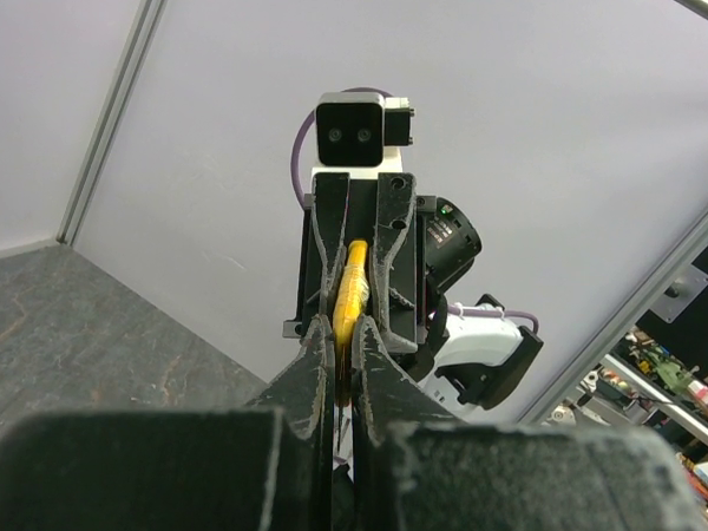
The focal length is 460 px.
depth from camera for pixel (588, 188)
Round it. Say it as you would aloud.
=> thirty-one inches
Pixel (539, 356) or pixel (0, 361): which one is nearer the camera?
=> pixel (0, 361)
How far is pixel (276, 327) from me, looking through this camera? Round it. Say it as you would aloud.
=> thirty-eight inches
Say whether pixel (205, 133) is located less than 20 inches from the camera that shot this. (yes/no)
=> no
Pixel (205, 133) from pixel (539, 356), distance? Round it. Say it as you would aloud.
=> thirty inches
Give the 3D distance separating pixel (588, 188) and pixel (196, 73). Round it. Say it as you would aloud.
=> twenty-nine inches
